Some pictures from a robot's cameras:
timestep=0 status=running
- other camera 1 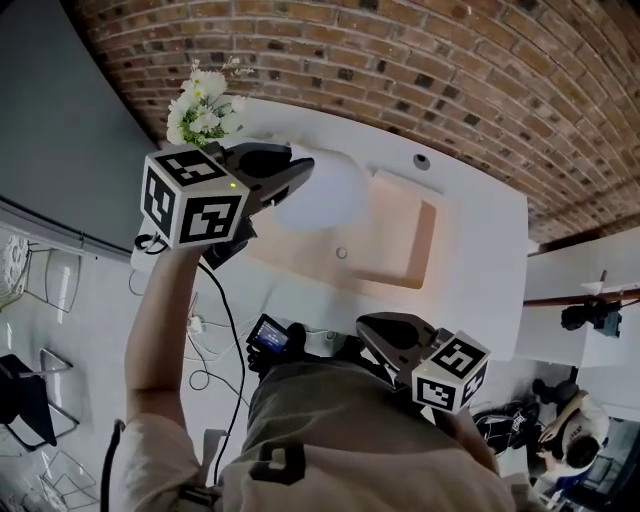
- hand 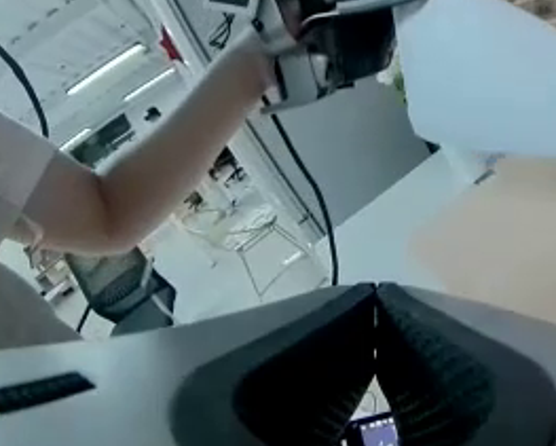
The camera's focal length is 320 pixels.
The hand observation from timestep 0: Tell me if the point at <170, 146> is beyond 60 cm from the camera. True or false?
false
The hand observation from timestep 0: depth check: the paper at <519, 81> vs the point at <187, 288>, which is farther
point at <187, 288>
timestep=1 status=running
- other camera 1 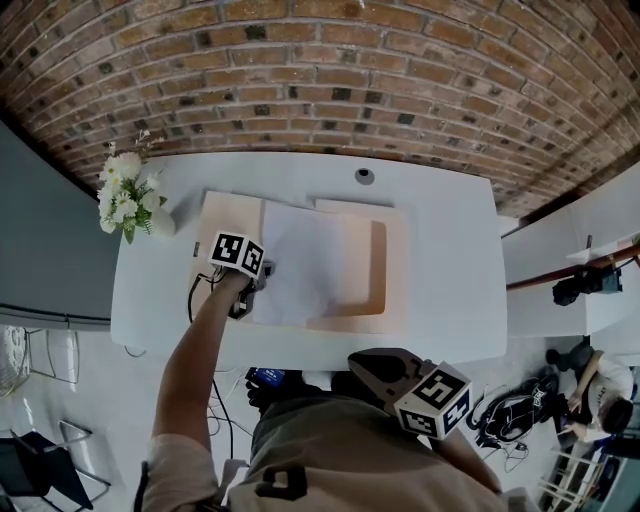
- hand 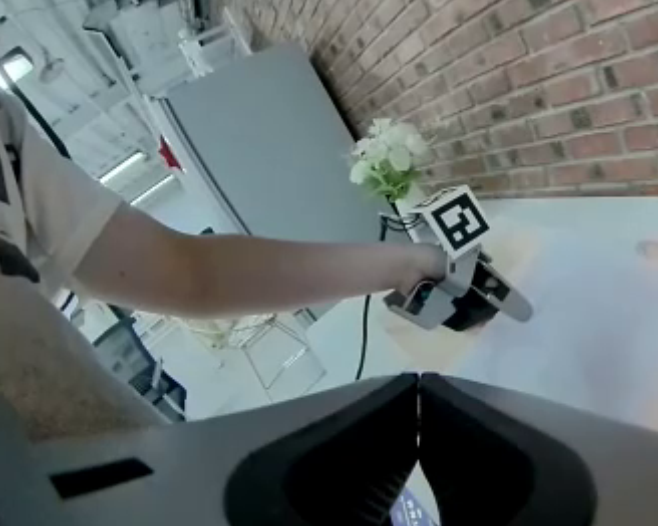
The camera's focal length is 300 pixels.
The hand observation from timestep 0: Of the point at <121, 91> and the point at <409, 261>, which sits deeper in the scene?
point at <121, 91>
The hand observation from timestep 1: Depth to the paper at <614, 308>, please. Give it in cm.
27
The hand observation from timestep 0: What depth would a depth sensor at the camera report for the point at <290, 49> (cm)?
24
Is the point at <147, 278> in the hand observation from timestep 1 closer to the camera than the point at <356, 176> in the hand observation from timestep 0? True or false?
true
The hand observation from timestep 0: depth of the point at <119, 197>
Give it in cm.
33
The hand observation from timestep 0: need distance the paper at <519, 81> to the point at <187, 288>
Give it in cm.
334
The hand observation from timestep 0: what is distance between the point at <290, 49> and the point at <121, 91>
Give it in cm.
509
